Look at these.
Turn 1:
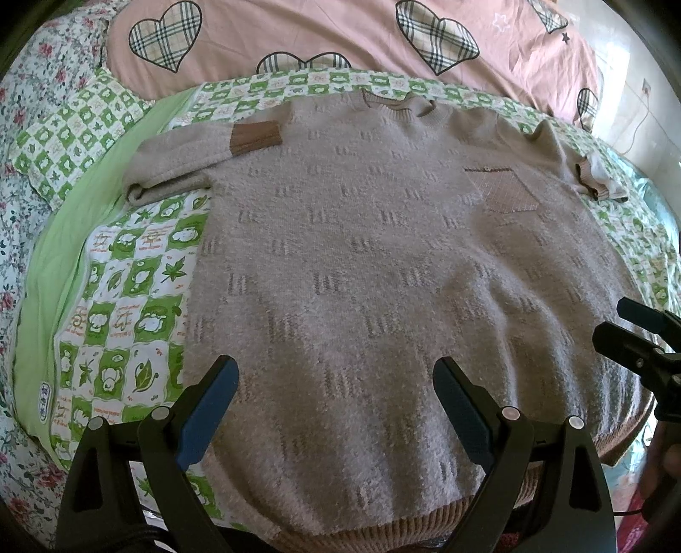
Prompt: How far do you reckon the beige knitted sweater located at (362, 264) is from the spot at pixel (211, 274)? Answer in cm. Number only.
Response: 12.0

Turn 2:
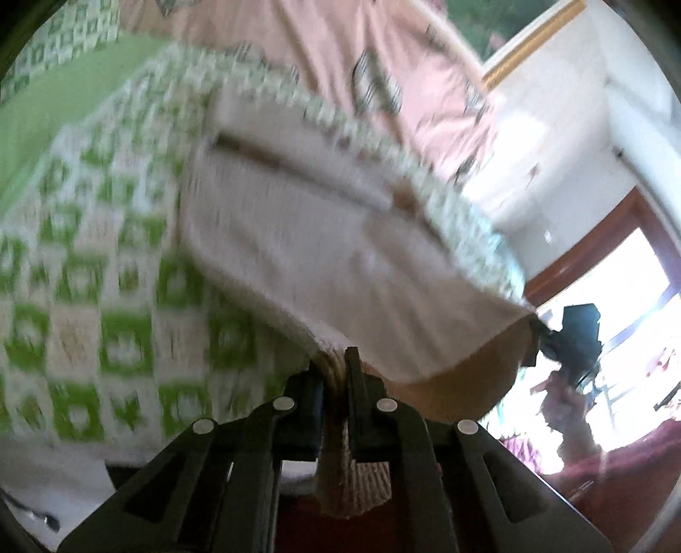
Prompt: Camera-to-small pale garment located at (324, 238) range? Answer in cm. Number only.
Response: 31.3

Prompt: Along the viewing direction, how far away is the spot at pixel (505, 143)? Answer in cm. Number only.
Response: 105.9

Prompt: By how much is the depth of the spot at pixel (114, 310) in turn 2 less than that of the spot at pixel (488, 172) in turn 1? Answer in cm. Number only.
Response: 16.1

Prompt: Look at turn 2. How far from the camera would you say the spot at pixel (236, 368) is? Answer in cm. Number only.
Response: 17.3

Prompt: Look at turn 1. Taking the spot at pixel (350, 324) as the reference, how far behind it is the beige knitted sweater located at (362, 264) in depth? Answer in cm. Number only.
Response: 2.9

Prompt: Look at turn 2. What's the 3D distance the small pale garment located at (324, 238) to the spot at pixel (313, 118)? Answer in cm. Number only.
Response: 35.1

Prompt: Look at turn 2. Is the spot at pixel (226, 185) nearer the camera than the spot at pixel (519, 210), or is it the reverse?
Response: spot at pixel (226, 185)

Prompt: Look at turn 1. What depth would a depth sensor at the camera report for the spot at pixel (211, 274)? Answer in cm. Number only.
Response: 19.4

